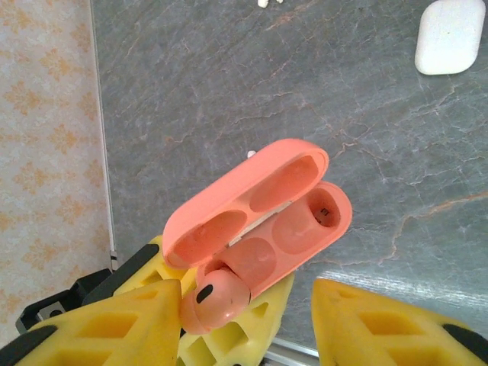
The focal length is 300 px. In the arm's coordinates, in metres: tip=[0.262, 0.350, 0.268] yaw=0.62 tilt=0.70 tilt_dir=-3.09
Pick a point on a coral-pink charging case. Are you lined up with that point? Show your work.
Coral-pink charging case: pixel (268, 215)
Spot straight below the gripper: (260, 284)
Gap right in the image ~ 0.000 m
Gap up in the image ~ 0.022 m
Image right, in the arm's axes = (cos(yaw), sin(yaw)) = (cos(0.62), sin(0.62)) = (0.814, 0.581)
Image up, in the arm's axes = (-sin(yaw), cos(yaw)) = (-0.581, 0.814)
Move = gap right * image right + gap up * image up = 0.000 * (0.814, 0.581) + 0.022 * (-0.581, 0.814) = (-0.013, 0.018) m
Goal = tip + move = (0.262, 0.350) + (-0.013, 0.018) = (0.249, 0.368) m
Length of the move = sqrt((-0.013)**2 + 0.018**2) = 0.022 m
Lined up (within 0.02 m)? 0.022 >= 0.02, so no
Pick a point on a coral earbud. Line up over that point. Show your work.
Coral earbud: pixel (221, 296)
Spot straight below the gripper: (260, 284)
Gap right in the image ~ -0.009 m
Gap up in the image ~ -0.002 m
Image right, in the arm's axes = (cos(yaw), sin(yaw)) = (cos(0.62), sin(0.62)) = (0.814, 0.581)
Image up, in the arm's axes = (-sin(yaw), cos(yaw)) = (-0.581, 0.814)
Move = gap right * image right + gap up * image up = -0.009 * (0.814, 0.581) + (-0.002) * (-0.581, 0.814) = (-0.006, -0.007) m
Goal = tip + move = (0.262, 0.350) + (-0.006, -0.007) = (0.256, 0.343) m
Length of the move = sqrt((-0.006)**2 + (-0.007)**2) = 0.009 m
Lined up before the move (within 0.02 m)? 0.009 < 0.02, so yes
